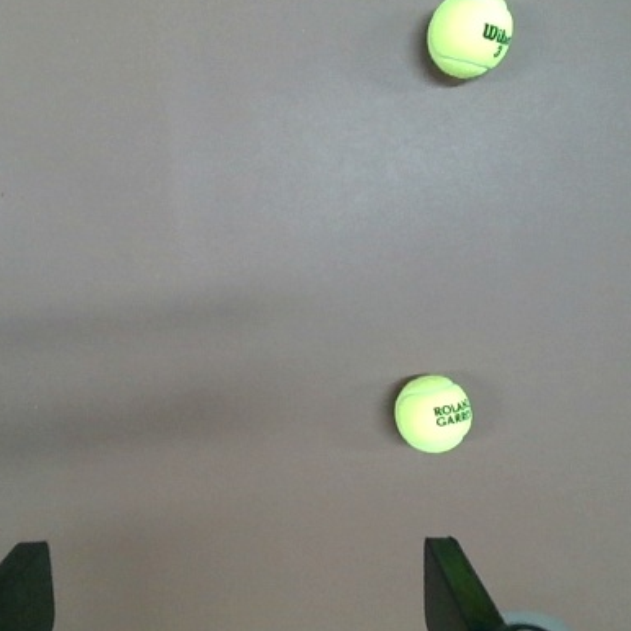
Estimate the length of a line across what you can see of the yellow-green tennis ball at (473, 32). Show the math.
Actual span ≈ 6.6 cm
Endpoints: (427, 32), (512, 32)
Apparent span = 512 − 427 = 85 px
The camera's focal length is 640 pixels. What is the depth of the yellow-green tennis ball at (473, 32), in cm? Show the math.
Distance = focal length × actual span ÷ apparent span = 640 × 6.6 ÷ 85 = 49.7 cm
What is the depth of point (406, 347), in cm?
59.1
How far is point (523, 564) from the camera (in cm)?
62.3
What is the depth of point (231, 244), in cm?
57.8
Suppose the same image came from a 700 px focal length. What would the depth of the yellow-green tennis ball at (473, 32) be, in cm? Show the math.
Distance = focal length × actual span ÷ apparent span = 700 × 6.6 ÷ 85 = 54.4 cm
